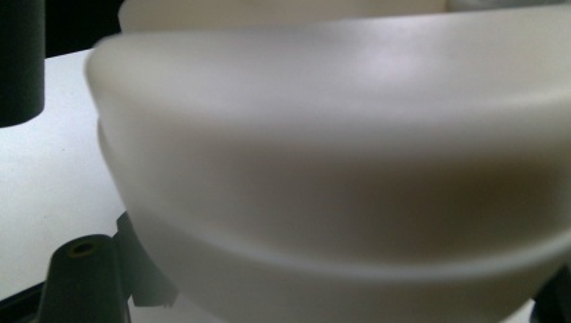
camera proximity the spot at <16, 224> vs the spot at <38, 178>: The spot at <16, 224>.
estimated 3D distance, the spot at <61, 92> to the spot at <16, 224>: 167 millimeters.
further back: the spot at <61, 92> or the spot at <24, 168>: The spot at <61, 92>.
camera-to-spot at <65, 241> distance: 145 millimeters.
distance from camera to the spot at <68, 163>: 192 millimeters.
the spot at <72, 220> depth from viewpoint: 156 millimeters.
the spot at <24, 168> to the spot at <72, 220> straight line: 68 millimeters.
